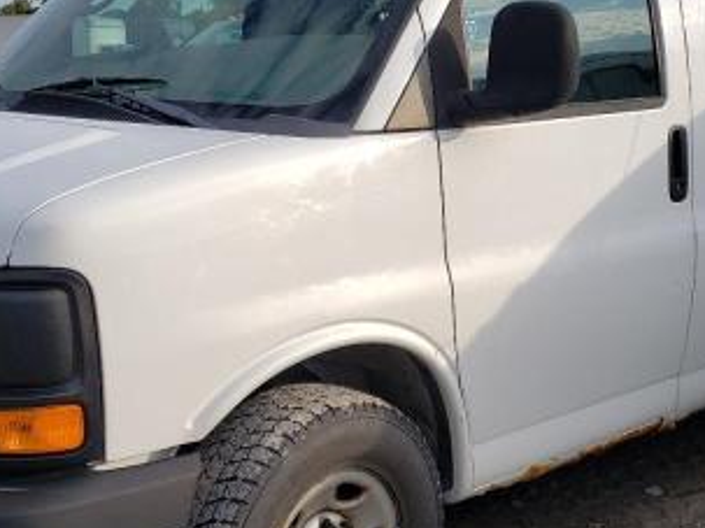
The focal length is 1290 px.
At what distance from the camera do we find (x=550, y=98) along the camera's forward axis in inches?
123

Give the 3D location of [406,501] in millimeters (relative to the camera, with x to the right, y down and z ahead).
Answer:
(130, 580, 3152)

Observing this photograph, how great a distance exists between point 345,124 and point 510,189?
1.84ft

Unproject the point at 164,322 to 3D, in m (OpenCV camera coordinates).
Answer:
(-0.38, 0.12, 2.62)

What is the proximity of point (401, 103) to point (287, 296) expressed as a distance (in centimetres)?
59

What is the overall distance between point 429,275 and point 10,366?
1.09 m

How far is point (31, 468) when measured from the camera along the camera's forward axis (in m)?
2.53

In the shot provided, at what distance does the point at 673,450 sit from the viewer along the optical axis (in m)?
5.25

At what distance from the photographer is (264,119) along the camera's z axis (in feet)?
10.1

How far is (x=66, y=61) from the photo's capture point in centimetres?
372

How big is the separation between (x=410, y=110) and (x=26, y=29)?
1.56m

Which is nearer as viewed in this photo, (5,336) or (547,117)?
(5,336)

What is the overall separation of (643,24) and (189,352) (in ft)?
6.25

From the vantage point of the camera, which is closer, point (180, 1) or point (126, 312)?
point (126, 312)

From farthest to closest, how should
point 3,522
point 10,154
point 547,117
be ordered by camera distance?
point 547,117 → point 10,154 → point 3,522

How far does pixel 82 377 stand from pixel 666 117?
2089mm

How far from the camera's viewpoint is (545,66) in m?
3.10

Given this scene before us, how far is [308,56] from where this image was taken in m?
3.23

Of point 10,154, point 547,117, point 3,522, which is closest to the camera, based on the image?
point 3,522

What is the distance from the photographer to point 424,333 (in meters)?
3.15

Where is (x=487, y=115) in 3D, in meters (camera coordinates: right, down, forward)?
(0.33, -0.36, 3.16)

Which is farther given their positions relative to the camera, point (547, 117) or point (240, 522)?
point (547, 117)

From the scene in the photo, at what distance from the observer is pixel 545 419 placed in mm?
3549
